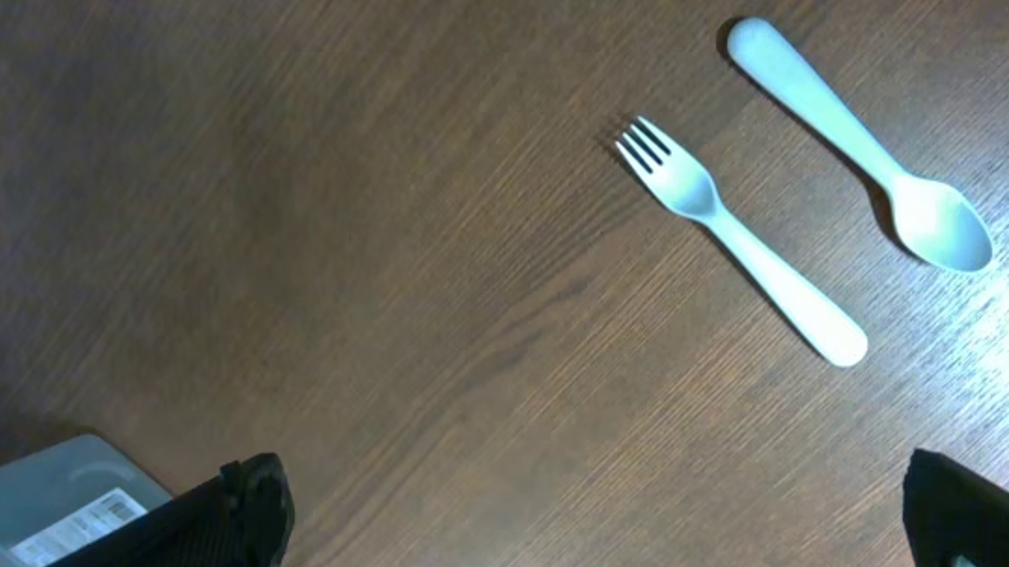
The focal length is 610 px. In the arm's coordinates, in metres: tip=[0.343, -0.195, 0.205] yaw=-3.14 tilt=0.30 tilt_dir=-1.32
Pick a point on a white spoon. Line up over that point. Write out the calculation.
White spoon: at (942, 230)
Going straight down, the gripper lands at: (616, 278)
Error right in the image ≈ 0.154 m
Error up in the image ≈ 0.027 m
Image right, in the arm's axes = (cos(yaw), sin(yaw)) = (cos(-3.14), sin(-3.14)) = (-1.000, -0.002)
Image up, in the arm's axes = (-sin(yaw), cos(yaw)) = (0.002, -1.000)
Move = error right × image right + error up × image up = 0.154 × (-1.000, -0.002) + 0.027 × (0.002, -1.000) = (-0.154, -0.027) m
New position = tip + move = (0.343, -0.195) + (-0.154, -0.027) = (0.189, -0.222) m
Distance to move = √((-0.154)² + (-0.027)²) = 0.156 m
Already lined up (within 0.02 m)? 0.156 ≥ 0.02, so no
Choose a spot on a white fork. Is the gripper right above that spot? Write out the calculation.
White fork: at (676, 178)
Going straight down, the gripper lands at: (616, 278)
Error right in the image ≈ 0.029 m
Error up in the image ≈ 0.050 m
Image right, in the arm's axes = (cos(yaw), sin(yaw)) = (cos(-3.14), sin(-3.14)) = (-1.000, -0.002)
Image up, in the arm's axes = (-sin(yaw), cos(yaw)) = (0.002, -1.000)
Move = error right × image right + error up × image up = 0.029 × (-1.000, -0.002) + 0.050 × (0.002, -1.000) = (-0.029, -0.050) m
New position = tip + move = (0.343, -0.195) + (-0.029, -0.050) = (0.314, -0.245) m
Distance to move = √((-0.029)² + (-0.050)²) = 0.058 m
Lined up (within 0.02 m)? 0.058 ≥ 0.02, so no
